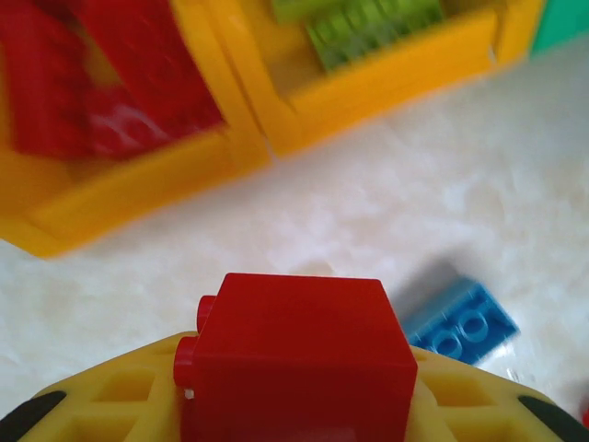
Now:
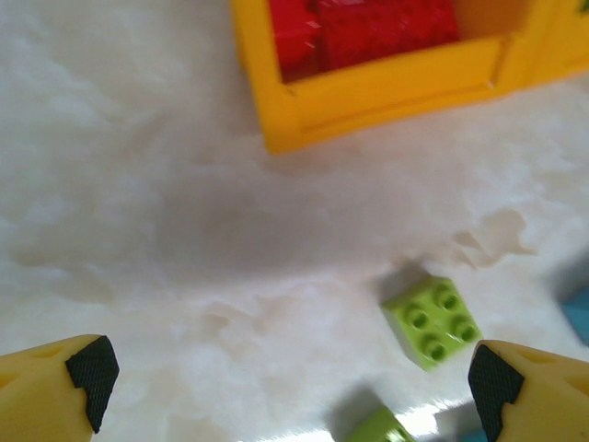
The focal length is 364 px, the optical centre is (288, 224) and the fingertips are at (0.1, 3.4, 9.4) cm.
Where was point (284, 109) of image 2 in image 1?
[29, 230]
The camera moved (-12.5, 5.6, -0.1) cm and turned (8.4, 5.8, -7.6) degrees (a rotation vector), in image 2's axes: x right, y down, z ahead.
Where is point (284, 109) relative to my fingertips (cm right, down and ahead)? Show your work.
Same point in image 1: (29, 230)
Lens distortion: small
With the camera's turn undone = (29, 230) rotated by (-8.4, -5.8, 7.6) degrees = (-35, 246)
Parallax in x = -35 − 284 = -319 px
Pixels from centre = -35 − 288 = -323 px
Depth = (focal length × move right − pixels from centre × move ahead) / parallax = (364 × (-12.5) − (-323) × (-0.1)) / (-319) = (-4550 − 32.3) / (-319) = -4582.3 / (-319) = 14.4 cm
Right of the camera = (x − centre x) × depth / focal length = (284 − 288) × 14.4 / 364 = -0.2 cm
Down from the camera = (y − centre y) × depth / focal length = (109 − 224) × 14.4 / 364 = -4.5 cm
Offset = (right, down, depth) − fingertips = (-0.2, -4.5, 14.4) − (0.1, 3.4, 9.4) = (-0.3, -7.9, 5.0) cm
Between the fingers? no
